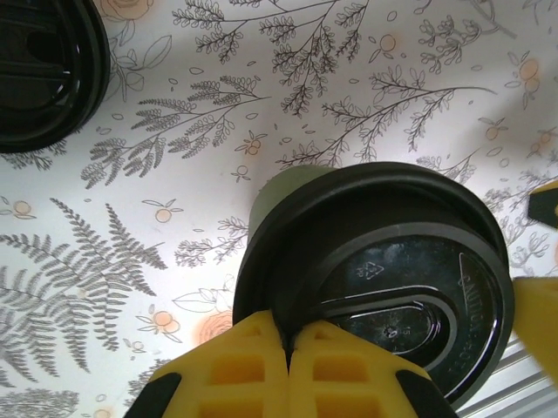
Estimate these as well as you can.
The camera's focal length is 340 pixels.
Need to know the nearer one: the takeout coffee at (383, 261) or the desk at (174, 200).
the takeout coffee

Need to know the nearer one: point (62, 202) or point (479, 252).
point (479, 252)

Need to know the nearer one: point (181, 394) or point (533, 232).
point (181, 394)

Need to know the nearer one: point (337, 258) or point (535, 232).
point (337, 258)

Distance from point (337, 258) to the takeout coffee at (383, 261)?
1.6 cm

